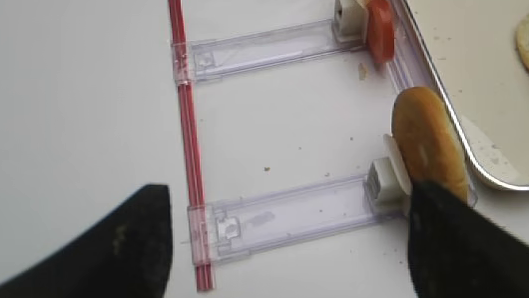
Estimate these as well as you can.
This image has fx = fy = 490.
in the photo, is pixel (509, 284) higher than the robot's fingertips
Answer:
No.
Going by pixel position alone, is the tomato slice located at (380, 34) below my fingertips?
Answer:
No.
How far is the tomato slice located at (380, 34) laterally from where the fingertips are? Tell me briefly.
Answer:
I'd say 2.6 inches to the right.
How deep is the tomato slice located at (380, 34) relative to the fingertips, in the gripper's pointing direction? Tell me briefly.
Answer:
9.1 inches from the fingertips.
